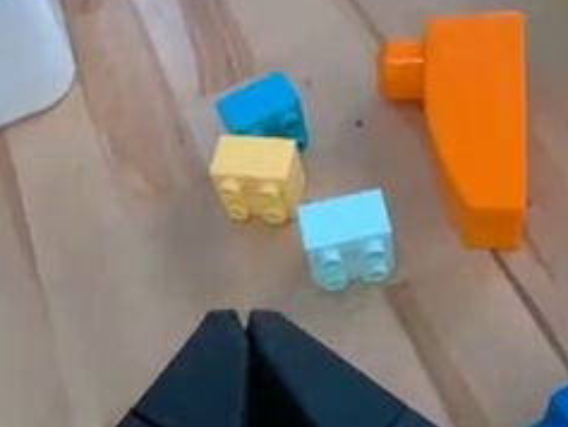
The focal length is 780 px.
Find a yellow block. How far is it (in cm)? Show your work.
Location: (252, 169)
Edge pixels: (254, 215), (260, 136)
Apparent span = √((260 − 254)² + (215 − 136)²) = 79 px
Actual span ≈ 3.3 cm
Depth = focal length × actual span / apparent span = 780 × 3.3 / 79 = 32.6 cm
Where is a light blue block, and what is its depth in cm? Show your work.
Location: (343, 224)
Edge pixels: (304, 251), (391, 232)
Apparent span = √((391 − 304)² + (251 − 232)²) = 89 px
Actual span ≈ 3.2 cm
Depth = focal length × actual span / apparent span = 780 × 3.2 / 89 = 28.0 cm
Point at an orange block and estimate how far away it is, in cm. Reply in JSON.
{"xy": [456, 70], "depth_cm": 30.8}
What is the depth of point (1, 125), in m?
0.399
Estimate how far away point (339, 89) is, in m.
0.358
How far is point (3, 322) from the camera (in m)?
0.339
